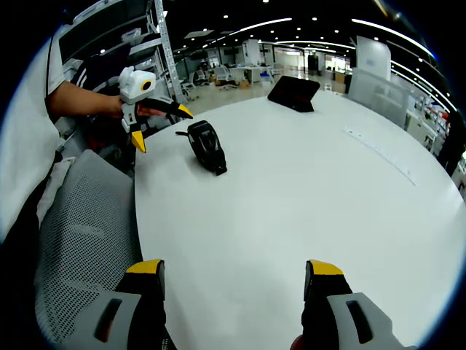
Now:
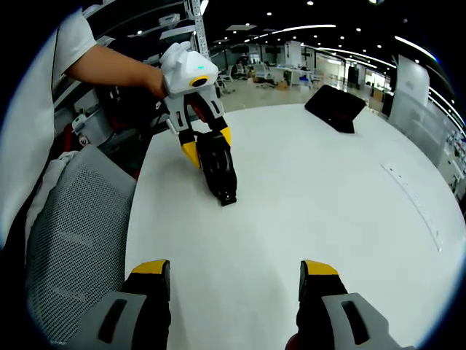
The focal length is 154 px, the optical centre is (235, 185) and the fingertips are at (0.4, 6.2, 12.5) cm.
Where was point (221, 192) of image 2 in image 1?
[215, 166]
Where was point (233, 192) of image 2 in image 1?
[223, 164]
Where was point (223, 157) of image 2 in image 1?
[213, 137]
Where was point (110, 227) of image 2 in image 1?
[118, 217]
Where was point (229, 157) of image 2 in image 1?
[217, 138]
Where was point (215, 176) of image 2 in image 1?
[208, 154]
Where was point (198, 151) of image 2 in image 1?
[190, 137]
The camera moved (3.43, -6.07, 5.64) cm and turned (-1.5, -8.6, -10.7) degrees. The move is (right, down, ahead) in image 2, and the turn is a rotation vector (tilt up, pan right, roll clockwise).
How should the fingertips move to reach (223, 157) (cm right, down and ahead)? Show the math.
Match in image 1: (213, 137)
Lens distortion: too large to triangulate
Estimated depth ≈ 21.7 cm
Right of the camera ≈ -1.6 cm
Down from the camera ≈ -4.1 cm
Offset = (right, down, depth) - fingertips = (-1.6, -4.1, 21.7) - (0.4, 6.2, 12.5) = (-2.0, -10.3, 9.2) cm
Would closing now pinch that exact spot? no
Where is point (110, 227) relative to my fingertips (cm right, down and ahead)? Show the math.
Match in image 1: (118, 217)
Lens distortion: too large to triangulate
Estimated depth ≈ 20.5 cm
Right of the camera ≈ -22.7 cm
Down from the camera ≈ 7.5 cm
Offset = (right, down, depth) - fingertips = (-22.7, 7.5, 20.5) - (0.4, 6.2, 12.5) = (-23.1, 1.3, 8.0) cm
Would closing now pinch that exact spot? no
